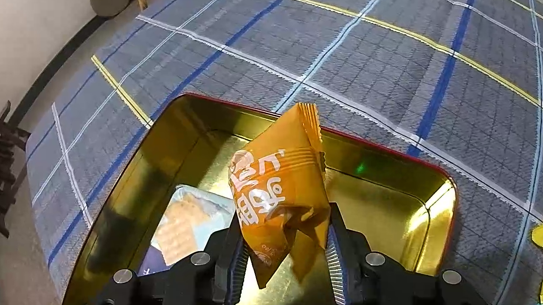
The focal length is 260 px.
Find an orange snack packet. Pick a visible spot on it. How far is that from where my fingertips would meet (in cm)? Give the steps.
Where the fingertips would meet: at (288, 213), depth ≈ 12.9 cm
Orange snack packet: at (276, 182), depth ≈ 9.5 cm
Ahead = object depth − fingertip depth = 9.5 − 12.9 = -3.4 cm
Right of the fingertips ≈ -0.5 cm
Down from the fingertips ≈ -2.1 cm
Distance = √(ahead² + right² + down²) = √((-3.4)² + (-0.5)² + (-2.1)²) = 4.0 cm
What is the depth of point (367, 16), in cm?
24.6
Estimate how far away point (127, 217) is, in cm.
14.8
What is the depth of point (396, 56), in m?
0.210
